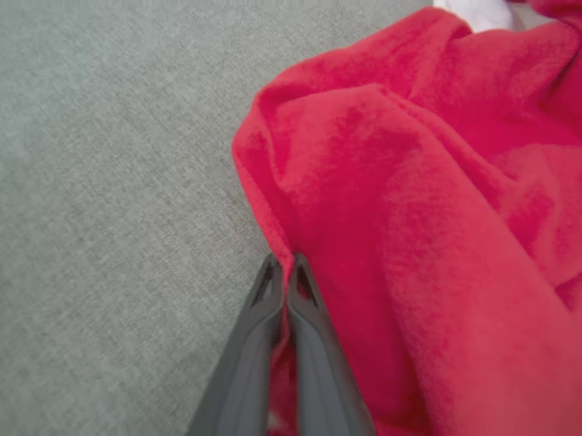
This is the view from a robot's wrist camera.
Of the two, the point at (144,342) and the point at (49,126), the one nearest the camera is the point at (144,342).
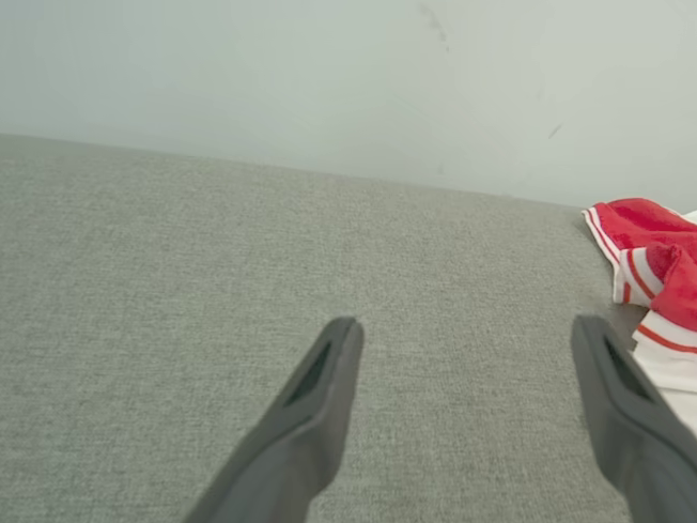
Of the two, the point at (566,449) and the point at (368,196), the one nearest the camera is the point at (566,449).
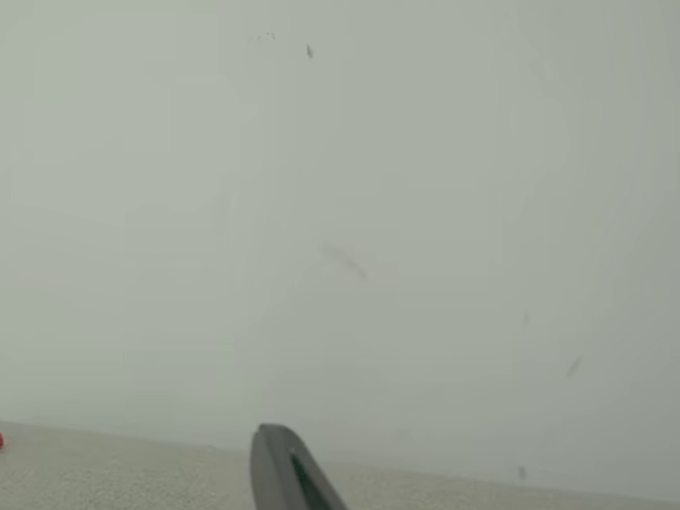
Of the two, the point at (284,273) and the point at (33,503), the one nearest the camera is the point at (33,503).
